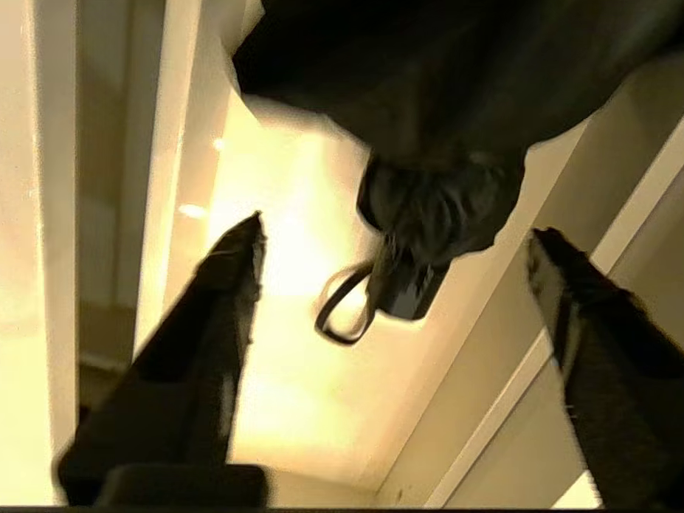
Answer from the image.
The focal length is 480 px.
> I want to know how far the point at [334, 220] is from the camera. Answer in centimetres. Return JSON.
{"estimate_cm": 25.3}
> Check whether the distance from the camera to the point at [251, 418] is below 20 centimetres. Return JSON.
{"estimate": false}
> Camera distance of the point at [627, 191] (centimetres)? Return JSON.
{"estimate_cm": 18.9}
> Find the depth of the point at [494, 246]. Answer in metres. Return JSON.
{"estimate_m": 0.264}
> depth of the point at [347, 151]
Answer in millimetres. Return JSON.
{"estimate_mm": 237}
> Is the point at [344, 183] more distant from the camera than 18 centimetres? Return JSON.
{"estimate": true}
